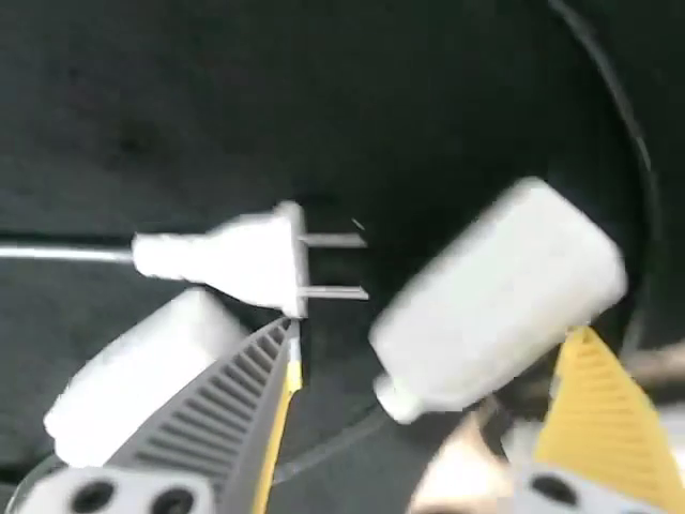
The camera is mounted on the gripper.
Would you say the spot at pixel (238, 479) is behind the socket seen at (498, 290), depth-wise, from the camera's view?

nope

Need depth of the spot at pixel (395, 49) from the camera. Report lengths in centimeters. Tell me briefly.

The spot at pixel (395, 49) appears at a camera distance of 10.1 centimeters.

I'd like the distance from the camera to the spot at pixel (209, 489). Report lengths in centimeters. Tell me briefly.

The distance between the lens and the spot at pixel (209, 489) is 7.1 centimeters.

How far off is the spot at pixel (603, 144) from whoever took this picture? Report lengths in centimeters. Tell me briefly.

The range from the camera to the spot at pixel (603, 144) is 10.8 centimeters.

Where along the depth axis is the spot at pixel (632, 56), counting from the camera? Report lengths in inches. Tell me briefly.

Relative to the camera, the spot at pixel (632, 56) sits at a depth of 4.0 inches.

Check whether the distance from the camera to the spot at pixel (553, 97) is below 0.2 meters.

yep

